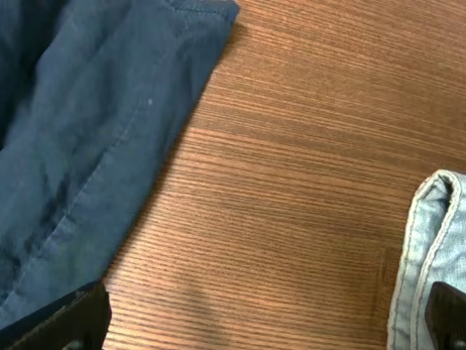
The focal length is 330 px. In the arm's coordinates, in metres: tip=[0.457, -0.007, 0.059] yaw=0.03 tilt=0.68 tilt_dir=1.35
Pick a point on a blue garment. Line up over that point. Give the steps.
Blue garment: pixel (79, 74)
Going straight down, the gripper lands at: (242, 278)
Gap right in the picture: about -0.081 m
Gap up in the picture: about 0.094 m
Picture right, in the arm's axes = (cos(yaw), sin(yaw)) = (cos(0.03), sin(0.03)) = (1.000, 0.030)
Picture up, in the arm's axes = (-sin(yaw), cos(yaw)) = (-0.030, 1.000)
Move = gap right * picture right + gap up * picture up = -0.081 * (1.000, 0.030) + 0.094 * (-0.030, 1.000) = (-0.084, 0.092) m
Goal = tip + move = (0.457, -0.007) + (-0.084, 0.092) = (0.373, 0.085) m
Distance to move = sqrt((-0.084)^2 + 0.092^2) = 0.125 m
Already lined up (within 0.02 m)? 0.125 >= 0.02, so no
